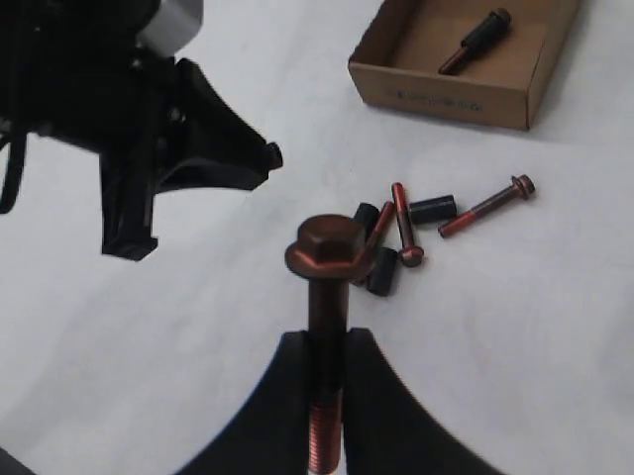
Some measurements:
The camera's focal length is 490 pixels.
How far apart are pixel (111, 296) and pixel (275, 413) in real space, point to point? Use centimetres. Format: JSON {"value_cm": 41.8}
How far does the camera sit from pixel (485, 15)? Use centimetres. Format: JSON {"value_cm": 42.1}
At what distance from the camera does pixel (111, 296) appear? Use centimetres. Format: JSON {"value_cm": 45.1}
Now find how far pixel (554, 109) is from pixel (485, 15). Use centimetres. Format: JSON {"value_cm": 11.1}
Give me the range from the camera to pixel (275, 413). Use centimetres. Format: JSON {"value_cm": 8.0}
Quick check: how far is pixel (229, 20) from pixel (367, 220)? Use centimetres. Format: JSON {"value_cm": 31.8}
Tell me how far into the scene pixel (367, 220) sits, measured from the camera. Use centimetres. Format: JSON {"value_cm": 37.5}
